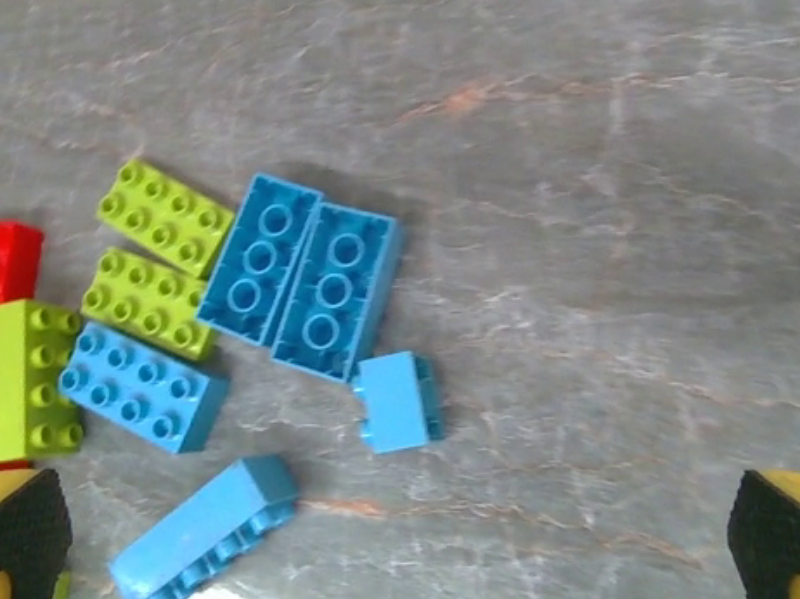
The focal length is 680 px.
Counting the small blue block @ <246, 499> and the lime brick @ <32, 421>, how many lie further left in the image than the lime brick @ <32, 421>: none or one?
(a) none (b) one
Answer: a
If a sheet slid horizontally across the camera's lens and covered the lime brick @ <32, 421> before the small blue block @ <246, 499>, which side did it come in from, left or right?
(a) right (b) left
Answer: b
